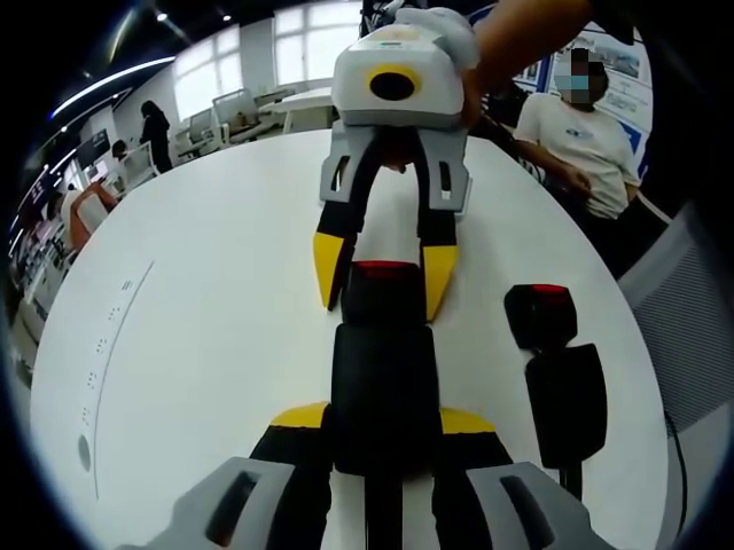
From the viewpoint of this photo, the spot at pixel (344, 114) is 0.123 m away.
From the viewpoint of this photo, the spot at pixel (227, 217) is 0.240 m away.
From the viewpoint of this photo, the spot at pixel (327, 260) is 0.158 m away.
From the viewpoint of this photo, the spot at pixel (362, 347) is 0.115 m away.
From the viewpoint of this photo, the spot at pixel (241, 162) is 0.367 m away.
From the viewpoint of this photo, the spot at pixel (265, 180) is 0.297 m away.
